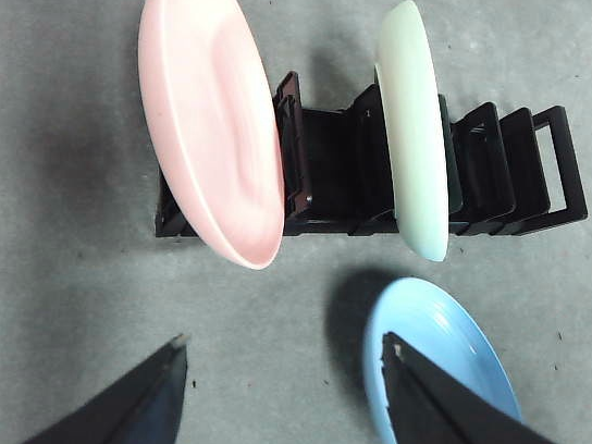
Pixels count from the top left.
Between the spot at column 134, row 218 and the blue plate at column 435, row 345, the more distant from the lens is the blue plate at column 435, row 345.
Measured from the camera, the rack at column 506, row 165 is 47.5 cm away.
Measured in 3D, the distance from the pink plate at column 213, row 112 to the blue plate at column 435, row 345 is 28.8 cm.
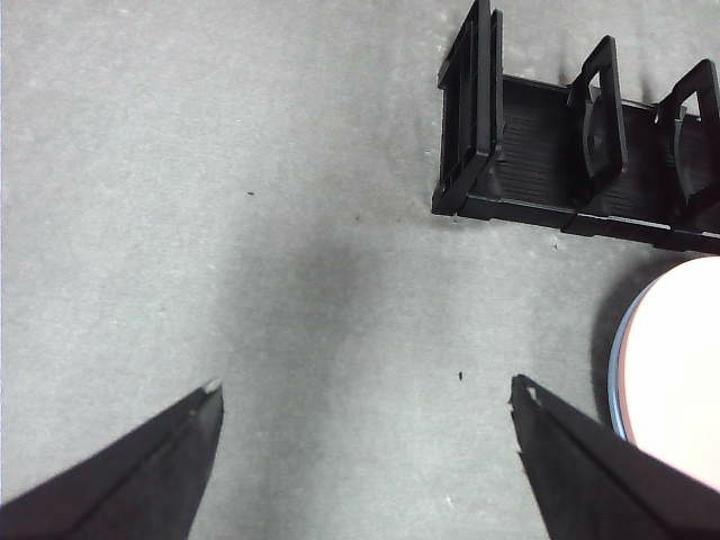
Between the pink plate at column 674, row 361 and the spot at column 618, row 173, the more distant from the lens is the pink plate at column 674, row 361.
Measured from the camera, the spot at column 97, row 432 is 27.9 cm away.
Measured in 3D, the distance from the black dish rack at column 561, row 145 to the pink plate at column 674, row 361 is 17.8 cm.
